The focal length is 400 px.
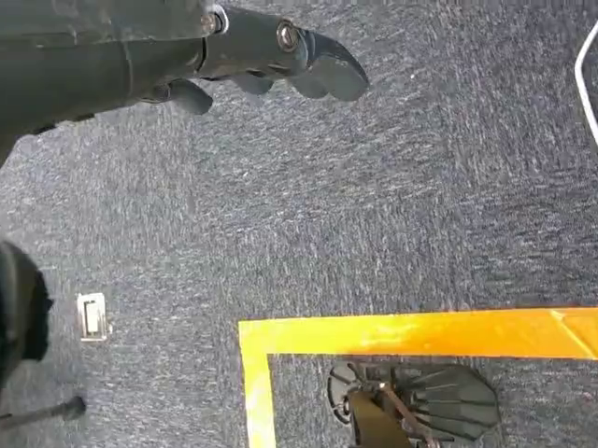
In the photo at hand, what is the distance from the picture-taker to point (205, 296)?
0.756 meters

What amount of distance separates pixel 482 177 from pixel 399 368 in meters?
0.274

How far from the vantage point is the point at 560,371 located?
18.27 inches

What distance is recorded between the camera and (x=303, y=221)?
2.123ft

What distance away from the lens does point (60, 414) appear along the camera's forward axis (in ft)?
3.147

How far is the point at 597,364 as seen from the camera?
449 mm

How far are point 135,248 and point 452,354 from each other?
2.181 feet

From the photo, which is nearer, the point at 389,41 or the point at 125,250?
the point at 389,41

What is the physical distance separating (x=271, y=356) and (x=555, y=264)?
433 millimetres

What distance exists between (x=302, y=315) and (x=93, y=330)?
0.598m

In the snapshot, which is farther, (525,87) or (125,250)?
(125,250)

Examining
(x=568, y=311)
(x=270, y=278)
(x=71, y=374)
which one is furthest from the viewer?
(x=71, y=374)

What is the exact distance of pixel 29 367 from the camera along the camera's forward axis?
1.085 metres

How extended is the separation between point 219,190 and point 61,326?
2.119 ft

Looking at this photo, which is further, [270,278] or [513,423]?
[270,278]

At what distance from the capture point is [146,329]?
0.840 meters

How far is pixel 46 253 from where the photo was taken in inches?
41.99

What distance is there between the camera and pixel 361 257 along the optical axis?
1.945ft

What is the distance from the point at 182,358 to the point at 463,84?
0.683 meters

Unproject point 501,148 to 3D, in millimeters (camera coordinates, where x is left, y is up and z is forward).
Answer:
(-250, 93, 511)

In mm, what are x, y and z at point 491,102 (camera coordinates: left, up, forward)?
(-243, 155, 520)

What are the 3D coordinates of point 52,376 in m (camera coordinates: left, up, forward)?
(0.667, -0.415, 1.034)

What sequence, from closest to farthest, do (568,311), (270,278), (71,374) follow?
(568,311)
(270,278)
(71,374)
